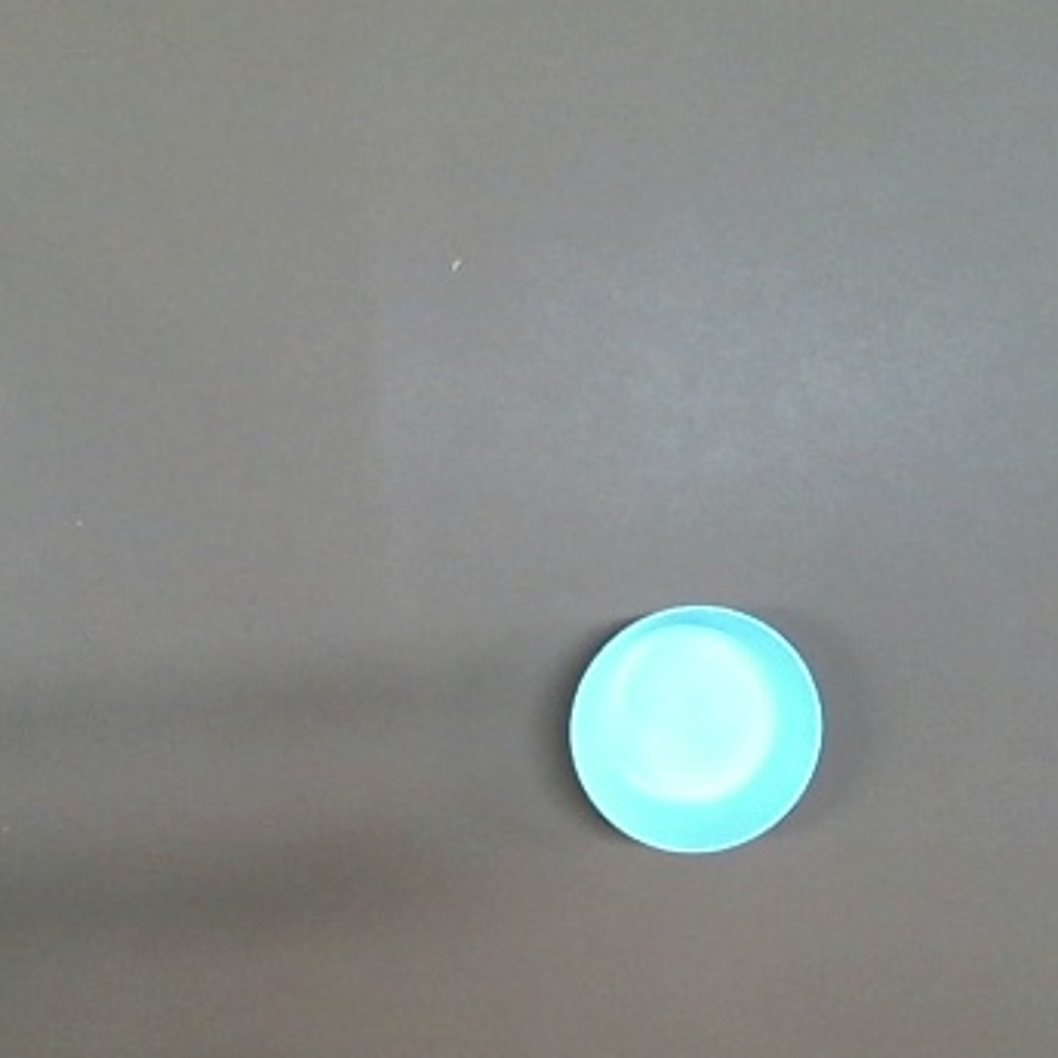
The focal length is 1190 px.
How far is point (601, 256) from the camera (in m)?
0.577
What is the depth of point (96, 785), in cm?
62.6
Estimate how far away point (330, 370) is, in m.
0.589
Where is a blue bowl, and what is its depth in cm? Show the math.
Pixel: (693, 730)
Endpoints: (567, 730), (825, 730)
Apparent size = 825 - 567 = 258 px
Real size ≈ 12.6 cm
Distance from the camera = focal length * real size / apparent size = 1190 * 12.6 / 258 = 58.1 cm
